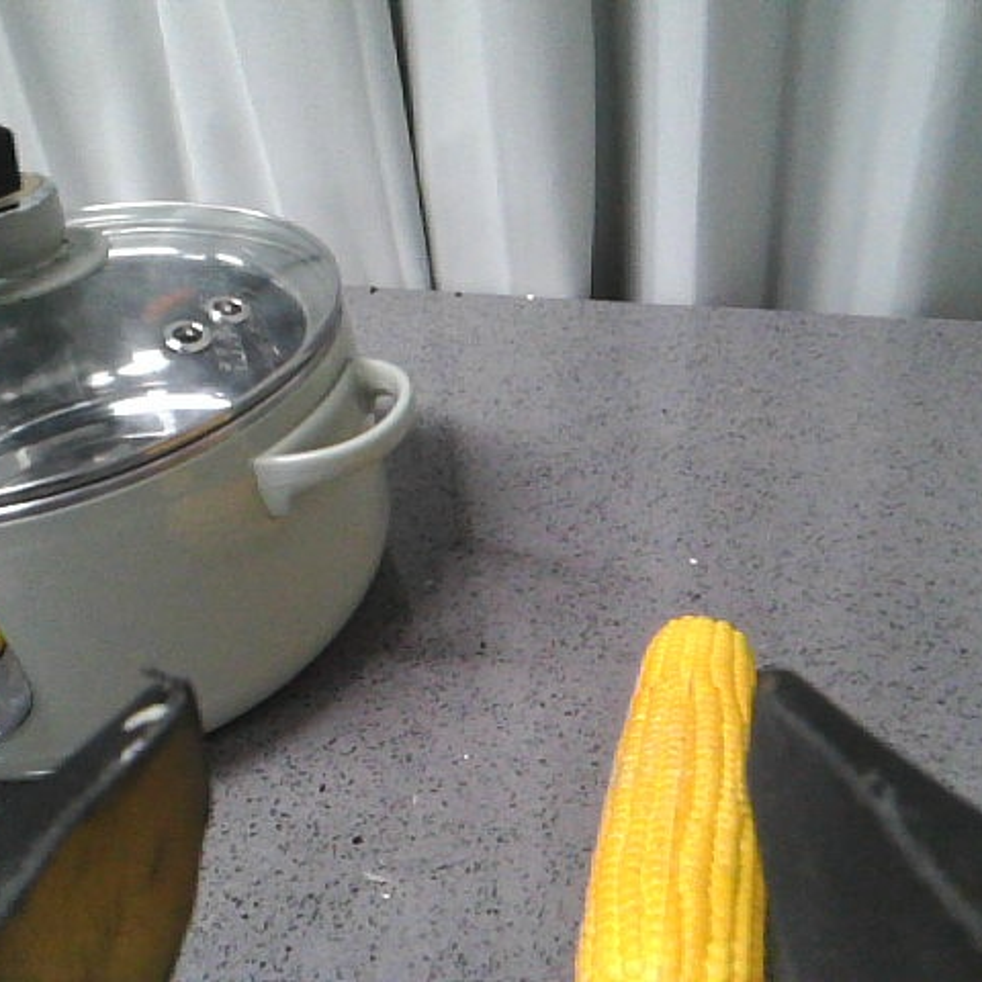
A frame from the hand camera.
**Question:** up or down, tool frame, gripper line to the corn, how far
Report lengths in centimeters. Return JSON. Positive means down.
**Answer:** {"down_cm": 13.7}

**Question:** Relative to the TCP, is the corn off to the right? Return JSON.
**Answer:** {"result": true}

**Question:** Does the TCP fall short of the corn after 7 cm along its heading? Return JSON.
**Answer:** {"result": true}

